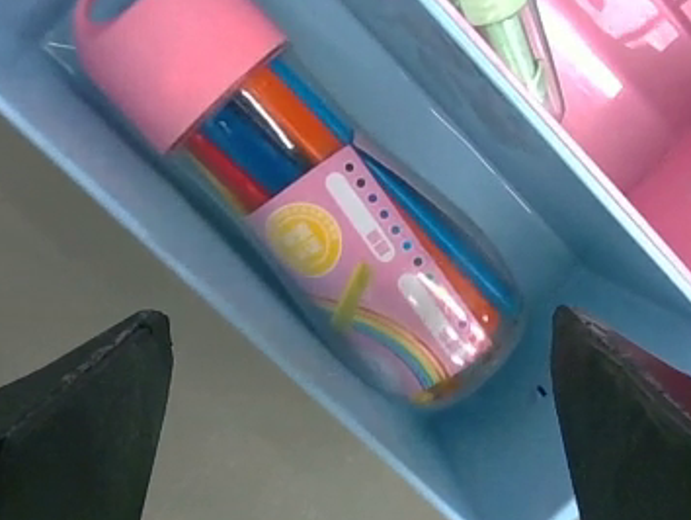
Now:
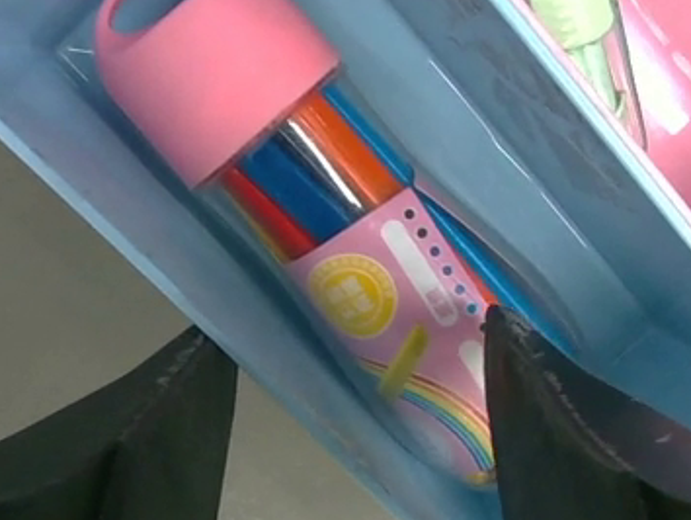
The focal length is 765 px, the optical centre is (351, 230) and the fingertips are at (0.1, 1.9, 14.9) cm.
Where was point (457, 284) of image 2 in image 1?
[393, 225]
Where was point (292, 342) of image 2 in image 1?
[254, 283]
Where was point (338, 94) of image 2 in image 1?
[283, 67]
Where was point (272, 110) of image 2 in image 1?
[226, 82]
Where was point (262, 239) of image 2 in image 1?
[224, 195]
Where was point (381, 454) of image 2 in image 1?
[337, 382]
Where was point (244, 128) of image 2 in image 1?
[203, 99]
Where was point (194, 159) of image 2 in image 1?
[162, 128]
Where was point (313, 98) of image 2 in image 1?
[261, 71]
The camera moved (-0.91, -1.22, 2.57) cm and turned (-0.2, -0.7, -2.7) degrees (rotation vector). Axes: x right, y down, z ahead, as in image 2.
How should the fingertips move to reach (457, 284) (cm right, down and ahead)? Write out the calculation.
Match in image 1: (393, 225)
Lens distortion: small
With the camera's turn undone = (393, 225) rotated by (0.2, 0.7, 2.7) degrees = (403, 225)
Parallax in y = 225 − 284 = -59 px
Pixels from centre = 225 − 230 = -5 px
Depth = (focal length × move down − pixels from centre × move ahead) ÷ parallax = (765 × (-1.22) − (-5) × 2.57) ÷ (-59) = (-933.3 − (-12.85)) ÷ (-59) = -920.45 ÷ (-59) = 15.6 cm
Right of the camera = (x − centre x) × depth ÷ focal length = (457 − 351) × 15.6 ÷ 765 = 2.2 cm
Down from the camera = (y − centre y) × depth ÷ focal length = (284 − 230) × 15.6 ÷ 765 = 1.1 cm
From the fingertips = (right, down, depth) − fingertips = (2.2, 1.1, 15.6) − (0.1, 1.9, 14.9) = (2.1, -0.8, 0.7) cm
Between the fingers? maybe
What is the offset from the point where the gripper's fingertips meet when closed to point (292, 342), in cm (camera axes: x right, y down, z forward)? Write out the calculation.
Match in image 1: (254, 283)
Lens distortion: small
With the camera's turn undone = (254, 283) rotated by (0.2, 0.7, 2.7) degrees = (261, 276)
Parallax in y = 276 − 342 = -66 px
Pixels from centre = 276 − 230 = 46 px
Depth = (focal length × move down − pixels from centre × move ahead) ÷ parallax = (765 × (-1.22) − 46 × 2.57) ÷ (-66) = (-933.3 − 118.22) ÷ (-66) = -1051.52 ÷ (-66) = 15.9 cm
Right of the camera = (x − centre x) × depth ÷ focal length = (292 − 351) × 15.9 ÷ 765 = -1.2 cm
Down from the camera = (y − centre y) × depth ÷ focal length = (342 − 230) × 15.9 ÷ 765 = 2.3 cm
From the fingertips = (right, down, depth) − fingertips = (-1.2, 2.3, 15.9) − (0.1, 1.9, 14.9) = (-1.3, 0.4, 1.0) cm
Between the fingers? yes
